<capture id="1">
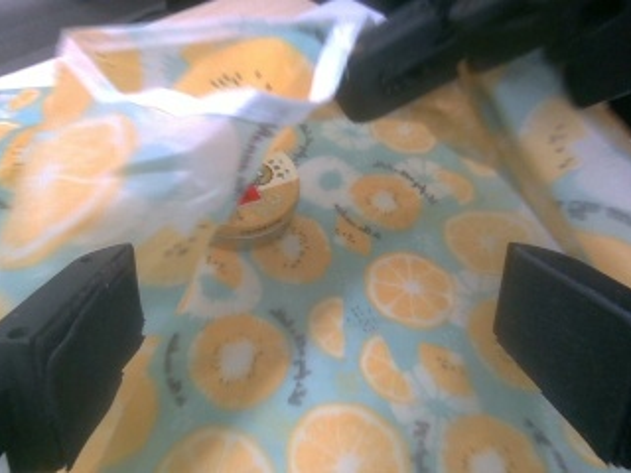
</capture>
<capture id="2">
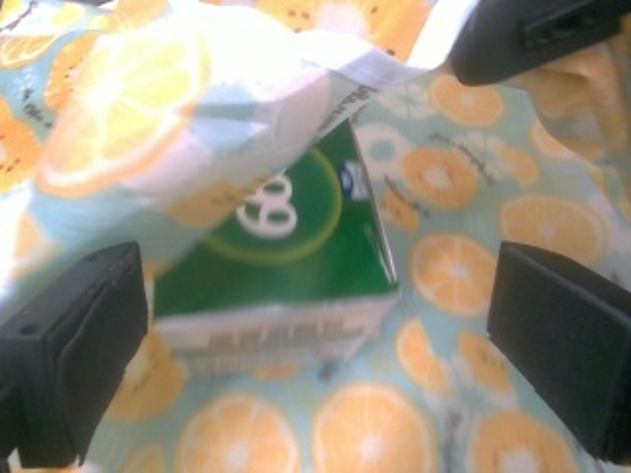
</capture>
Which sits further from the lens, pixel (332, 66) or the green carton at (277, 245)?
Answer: the green carton at (277, 245)
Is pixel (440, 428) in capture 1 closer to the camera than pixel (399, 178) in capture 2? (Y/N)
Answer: Y
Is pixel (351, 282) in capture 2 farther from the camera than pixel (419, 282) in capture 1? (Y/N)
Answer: N
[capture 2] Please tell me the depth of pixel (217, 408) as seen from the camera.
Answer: ~17.5 centimetres
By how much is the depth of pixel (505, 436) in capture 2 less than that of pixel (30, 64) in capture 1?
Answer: 109.8 centimetres
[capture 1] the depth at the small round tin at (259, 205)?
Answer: ~25.5 centimetres
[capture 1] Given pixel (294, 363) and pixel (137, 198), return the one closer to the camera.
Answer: pixel (137, 198)
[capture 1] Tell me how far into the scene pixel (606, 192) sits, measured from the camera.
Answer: ~13.8 centimetres
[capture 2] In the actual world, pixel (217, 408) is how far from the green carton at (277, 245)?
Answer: ~8.4 centimetres
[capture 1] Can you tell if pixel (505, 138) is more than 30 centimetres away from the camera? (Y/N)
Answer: N
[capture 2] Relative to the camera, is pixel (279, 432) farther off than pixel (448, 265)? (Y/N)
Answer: N
